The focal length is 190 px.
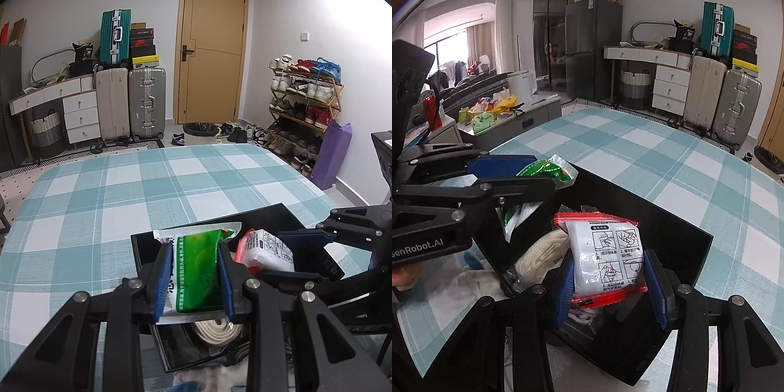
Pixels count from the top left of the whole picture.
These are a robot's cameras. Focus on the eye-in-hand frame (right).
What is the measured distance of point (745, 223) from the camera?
20.1 cm

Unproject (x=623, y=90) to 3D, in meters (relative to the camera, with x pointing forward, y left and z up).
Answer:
(1.790, -0.351, 1.172)

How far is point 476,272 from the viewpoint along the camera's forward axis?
140 mm

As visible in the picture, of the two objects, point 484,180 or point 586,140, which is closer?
point 484,180

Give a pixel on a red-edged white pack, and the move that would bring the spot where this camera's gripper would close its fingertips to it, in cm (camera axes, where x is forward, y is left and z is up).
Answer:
(608, 259), offset (-1.9, 0.5, 0.7)

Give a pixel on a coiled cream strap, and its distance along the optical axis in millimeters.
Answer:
[541,259], 147 millimeters

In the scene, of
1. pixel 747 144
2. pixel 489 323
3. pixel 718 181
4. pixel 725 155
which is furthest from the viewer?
pixel 747 144

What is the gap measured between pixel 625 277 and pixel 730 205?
0.243 metres

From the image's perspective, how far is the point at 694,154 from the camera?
1.105 feet

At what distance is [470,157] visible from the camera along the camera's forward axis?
0.125 meters

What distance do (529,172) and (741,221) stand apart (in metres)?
0.287

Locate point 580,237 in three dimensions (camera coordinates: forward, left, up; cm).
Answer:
(11.1, 0.5, -2.6)

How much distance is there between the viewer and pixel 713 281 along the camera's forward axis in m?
0.151

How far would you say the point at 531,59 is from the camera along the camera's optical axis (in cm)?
231.4

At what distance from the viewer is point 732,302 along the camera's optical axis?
0.052 meters

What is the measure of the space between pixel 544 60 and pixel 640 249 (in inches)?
126.73

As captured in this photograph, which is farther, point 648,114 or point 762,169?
point 648,114

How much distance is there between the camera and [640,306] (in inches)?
5.53

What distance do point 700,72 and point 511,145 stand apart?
1.648 meters
